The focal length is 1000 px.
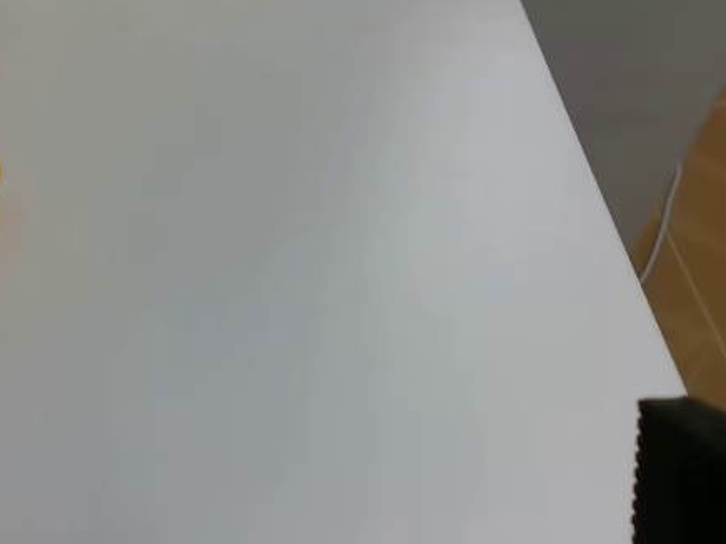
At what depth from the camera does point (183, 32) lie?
45.6 centimetres

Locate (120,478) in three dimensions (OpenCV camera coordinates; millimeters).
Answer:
(-77, 66, 315)

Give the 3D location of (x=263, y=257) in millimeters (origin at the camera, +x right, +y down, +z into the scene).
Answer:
(-37, -6, 376)

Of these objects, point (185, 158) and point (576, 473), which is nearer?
point (576, 473)

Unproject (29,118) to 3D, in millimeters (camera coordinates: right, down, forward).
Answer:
(-140, -64, 415)

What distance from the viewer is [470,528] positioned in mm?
313

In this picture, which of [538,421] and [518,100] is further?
[518,100]

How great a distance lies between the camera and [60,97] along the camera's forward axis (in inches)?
16.71

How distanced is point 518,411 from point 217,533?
108mm

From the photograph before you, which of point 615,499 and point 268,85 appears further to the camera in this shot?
point 268,85

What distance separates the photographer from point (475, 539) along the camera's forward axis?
0.311 metres

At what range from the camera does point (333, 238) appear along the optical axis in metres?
0.384

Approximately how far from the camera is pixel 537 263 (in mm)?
381

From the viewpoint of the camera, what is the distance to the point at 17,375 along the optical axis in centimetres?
33.6

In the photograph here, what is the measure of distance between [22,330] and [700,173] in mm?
1441

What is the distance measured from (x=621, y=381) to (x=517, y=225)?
7.6 cm

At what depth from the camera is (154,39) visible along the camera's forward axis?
0.452m

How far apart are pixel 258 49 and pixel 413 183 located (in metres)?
0.105

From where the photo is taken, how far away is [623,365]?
35.5 centimetres

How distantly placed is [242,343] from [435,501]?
8.7 cm

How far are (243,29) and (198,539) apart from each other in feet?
0.814
